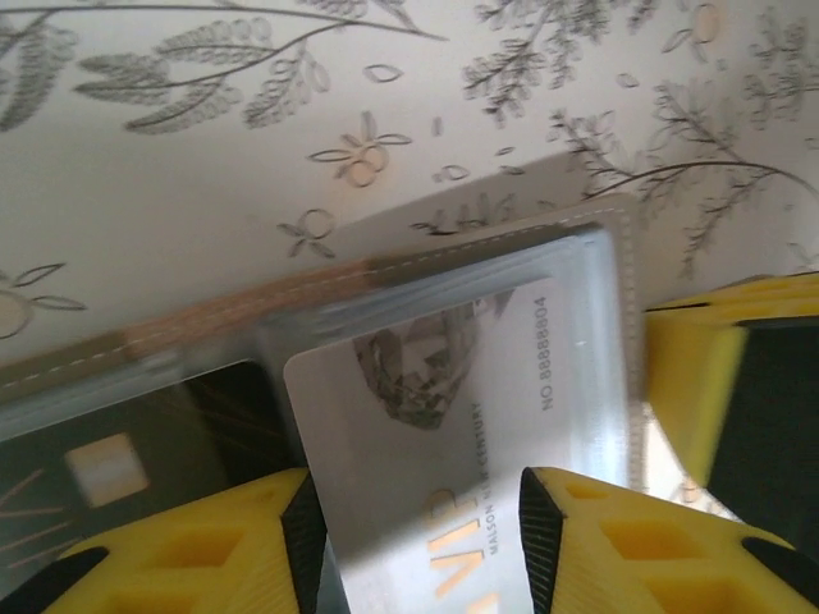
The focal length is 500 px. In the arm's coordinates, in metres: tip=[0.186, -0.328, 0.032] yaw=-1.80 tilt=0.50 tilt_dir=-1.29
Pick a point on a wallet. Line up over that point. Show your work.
Wallet: pixel (425, 371)
Going straight down, the gripper lands at: (422, 488)
Offset right in the image: about 0.001 m
Offset up in the image: about 0.024 m
Image right, in the arm's axes = (cos(yaw), sin(yaw)) = (cos(-1.80), sin(-1.80)) = (-0.227, -0.974)
Image up, in the arm's axes = (-sin(yaw), cos(yaw)) = (0.974, -0.227)
Move = offset right * image right + offset up * image up = 0.001 * (-0.227, -0.974) + 0.024 * (0.974, -0.227) = (0.023, -0.006) m
New position = tip + move = (0.186, -0.328) + (0.023, -0.006) = (0.209, -0.334) m
Distance to move = sqrt(0.023^2 + (-0.006)^2) = 0.024 m
Lined up already (within 0.02 m)? 0.024 >= 0.02, so no
